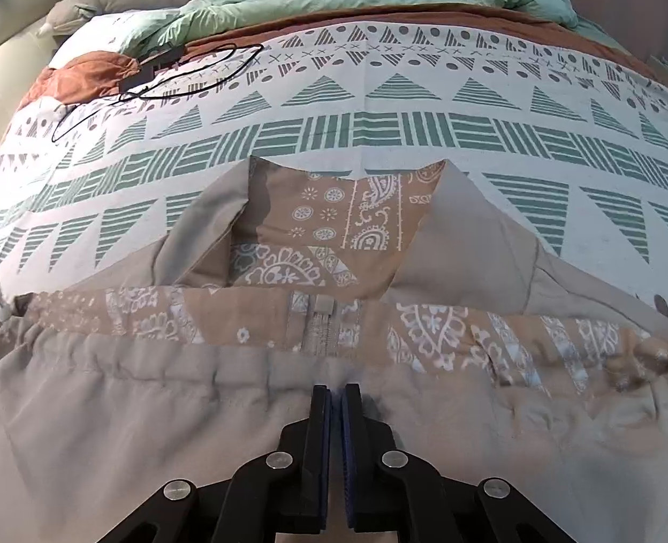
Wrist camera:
- Can you estimate how far the spot at (516, 95) is from the spot at (205, 511) in m?
- around 0.405 metres
- Is the spot at (410, 367) or is the spot at (540, 94) the farther one from the camera?
- the spot at (540, 94)
- How far from the camera would you say the spot at (461, 503) is in m?
- around 0.058 metres
